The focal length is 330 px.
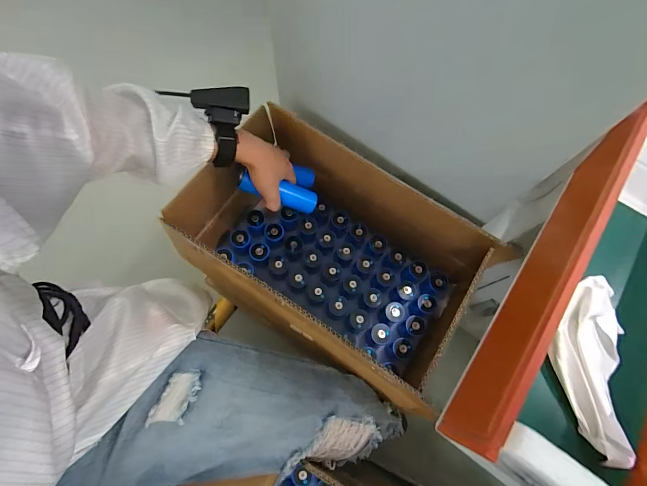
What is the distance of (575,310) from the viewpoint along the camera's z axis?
36.3 centimetres

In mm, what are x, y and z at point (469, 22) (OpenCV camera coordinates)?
(226, -341, 507)

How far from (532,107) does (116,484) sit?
90.0 cm

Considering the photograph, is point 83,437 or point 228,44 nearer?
point 83,437

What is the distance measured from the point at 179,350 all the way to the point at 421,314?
439 millimetres

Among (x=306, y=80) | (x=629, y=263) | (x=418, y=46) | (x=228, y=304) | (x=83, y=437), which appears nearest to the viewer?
(x=83, y=437)

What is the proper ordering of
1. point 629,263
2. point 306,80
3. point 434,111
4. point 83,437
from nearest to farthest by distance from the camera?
1. point 83,437
2. point 629,263
3. point 306,80
4. point 434,111

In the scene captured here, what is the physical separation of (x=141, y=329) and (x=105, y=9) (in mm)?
439

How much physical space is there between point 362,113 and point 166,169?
17.97 inches

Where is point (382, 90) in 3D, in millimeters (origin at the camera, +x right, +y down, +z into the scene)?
(115, -299, 641)

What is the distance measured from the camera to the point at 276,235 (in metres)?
0.67

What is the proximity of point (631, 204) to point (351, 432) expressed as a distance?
1.579ft

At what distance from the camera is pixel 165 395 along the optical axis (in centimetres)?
39.9

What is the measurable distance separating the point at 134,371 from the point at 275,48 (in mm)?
502

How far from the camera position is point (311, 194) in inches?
22.45

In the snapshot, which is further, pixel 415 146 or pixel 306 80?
pixel 415 146

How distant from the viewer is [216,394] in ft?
1.38

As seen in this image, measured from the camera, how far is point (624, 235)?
0.41 m

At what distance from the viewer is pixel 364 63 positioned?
0.58m

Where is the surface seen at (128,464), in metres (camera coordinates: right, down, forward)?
(-0.236, 0.268, 0.397)

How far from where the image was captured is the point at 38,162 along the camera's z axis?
0.24 metres

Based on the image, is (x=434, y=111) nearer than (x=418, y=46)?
No

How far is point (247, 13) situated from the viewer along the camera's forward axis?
452mm
